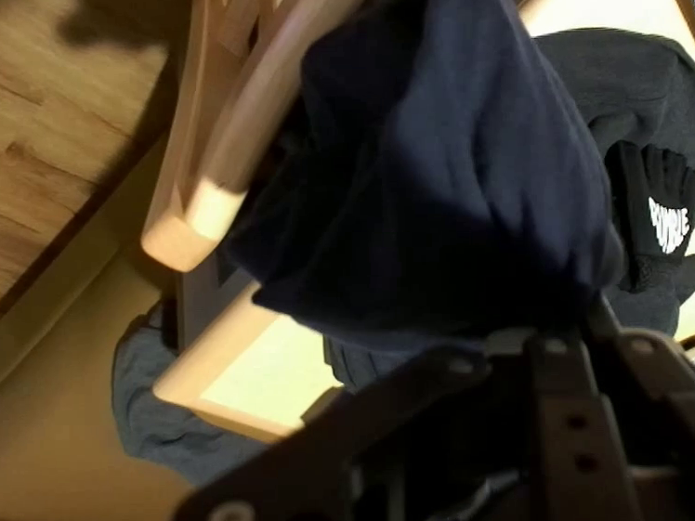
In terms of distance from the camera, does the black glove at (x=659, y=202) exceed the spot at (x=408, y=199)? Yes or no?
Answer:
Yes
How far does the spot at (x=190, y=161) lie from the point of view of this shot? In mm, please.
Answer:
398 millimeters
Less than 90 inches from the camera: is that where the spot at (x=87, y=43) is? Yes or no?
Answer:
Yes
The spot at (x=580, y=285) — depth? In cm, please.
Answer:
14.5 centimeters
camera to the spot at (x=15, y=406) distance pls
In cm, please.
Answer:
107.4 centimeters
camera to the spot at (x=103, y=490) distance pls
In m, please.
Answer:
1.170 meters
